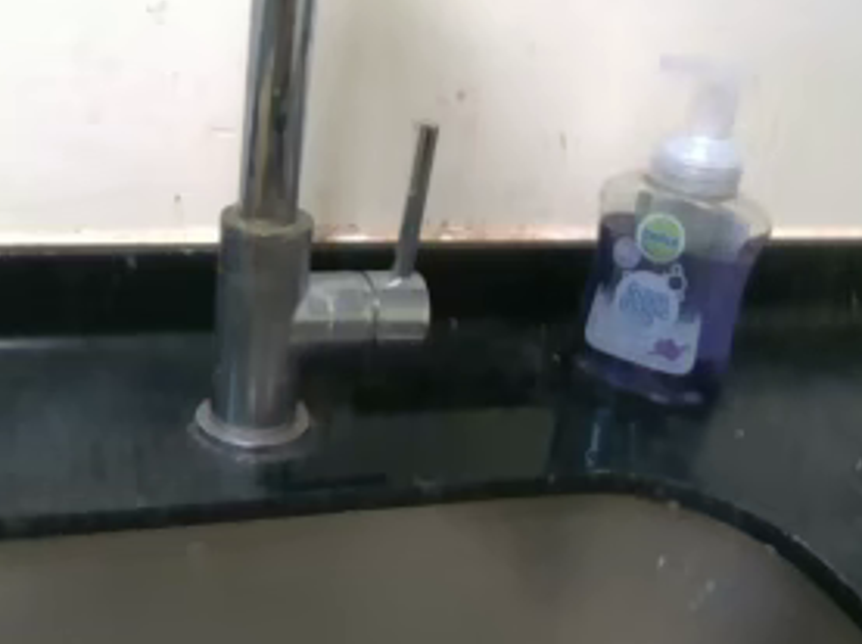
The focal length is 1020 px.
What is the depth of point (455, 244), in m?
0.532
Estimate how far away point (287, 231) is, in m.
0.396
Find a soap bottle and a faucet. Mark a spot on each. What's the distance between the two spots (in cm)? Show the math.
Soap bottle: pixel (686, 231), depth ≈ 48.9 cm
Faucet: pixel (290, 309), depth ≈ 41.0 cm
Difference across the image ≈ 19.2 cm
Depth difference = 48.9 − 41.0 = 7.9 cm
Distance = √(difference across the image² + depth difference²) = √(19.2² + 7.9²) = 20.8 cm
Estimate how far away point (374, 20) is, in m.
0.480
